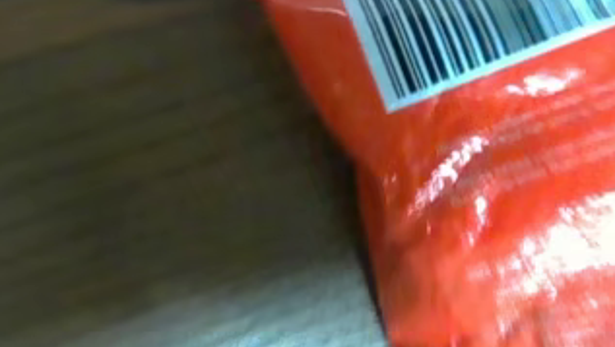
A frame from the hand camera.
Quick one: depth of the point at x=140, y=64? 10.6 cm.
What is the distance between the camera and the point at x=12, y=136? 10.2 cm.
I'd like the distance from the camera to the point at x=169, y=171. 10.8 cm.
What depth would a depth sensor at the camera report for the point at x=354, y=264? 11.7 cm.
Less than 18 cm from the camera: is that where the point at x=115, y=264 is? Yes.
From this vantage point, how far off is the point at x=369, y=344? 12.0 cm.
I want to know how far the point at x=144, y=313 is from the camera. 11.0 cm.
